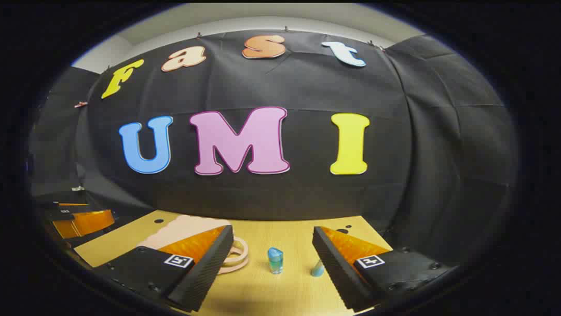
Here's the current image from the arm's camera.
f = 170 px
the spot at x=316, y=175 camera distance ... 62.7cm.
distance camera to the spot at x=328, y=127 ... 60.6cm.
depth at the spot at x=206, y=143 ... 59.5cm.
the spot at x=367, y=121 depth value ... 60.9cm.
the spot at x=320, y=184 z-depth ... 63.4cm.
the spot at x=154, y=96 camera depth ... 54.1cm.
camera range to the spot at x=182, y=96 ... 56.4cm.
